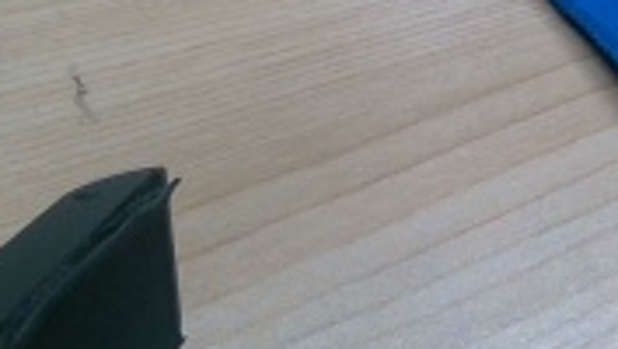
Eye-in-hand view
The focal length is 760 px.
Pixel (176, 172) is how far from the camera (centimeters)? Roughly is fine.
Roughly 17 centimeters
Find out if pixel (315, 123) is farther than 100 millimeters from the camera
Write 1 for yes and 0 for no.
1
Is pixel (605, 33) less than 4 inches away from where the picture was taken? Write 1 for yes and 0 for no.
0
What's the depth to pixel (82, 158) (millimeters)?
Roughly 176 millimeters
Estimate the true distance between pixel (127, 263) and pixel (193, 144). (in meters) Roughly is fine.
Roughly 0.09 meters
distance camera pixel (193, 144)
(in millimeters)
Roughly 177 millimeters
